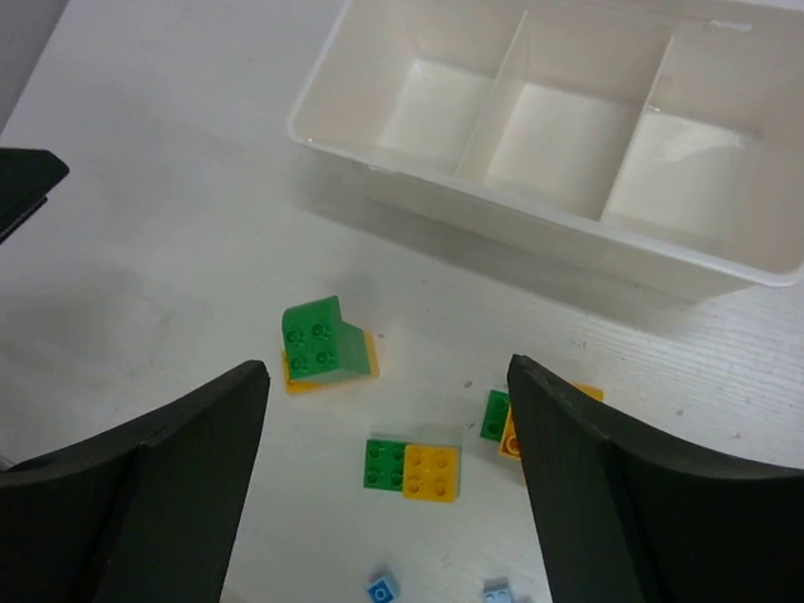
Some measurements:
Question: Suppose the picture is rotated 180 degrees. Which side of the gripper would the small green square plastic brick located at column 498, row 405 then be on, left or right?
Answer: Left

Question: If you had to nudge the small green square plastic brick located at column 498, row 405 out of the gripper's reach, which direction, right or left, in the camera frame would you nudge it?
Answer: Right

